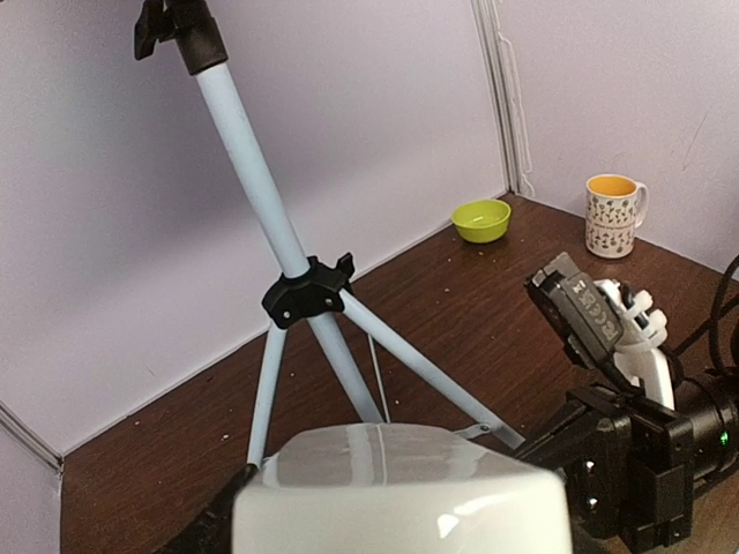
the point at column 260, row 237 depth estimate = 63.3 cm
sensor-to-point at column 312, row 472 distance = 7.0 cm
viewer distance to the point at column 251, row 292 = 66.0 cm
